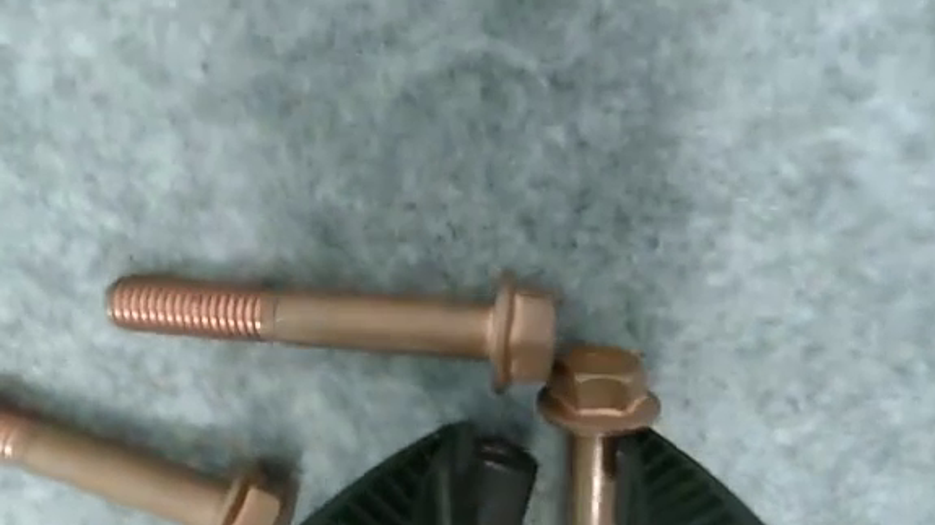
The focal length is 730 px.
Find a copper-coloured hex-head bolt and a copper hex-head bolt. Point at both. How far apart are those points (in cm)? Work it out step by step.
Copper-coloured hex-head bolt: at (239, 514), depth ≈ 12.6 cm
Copper hex-head bolt: at (511, 332), depth ≈ 11.5 cm
Difference in the image plane ≈ 5.6 cm
Depth difference = 12.6 - 11.5 = 1.1 cm
Straight-line distance = √(difference in the image plane² + depth difference²) = √(5.6² + 1.1²) = 5.7 cm
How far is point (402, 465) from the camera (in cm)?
11.6
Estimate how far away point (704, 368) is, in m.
0.133
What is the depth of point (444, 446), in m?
0.119
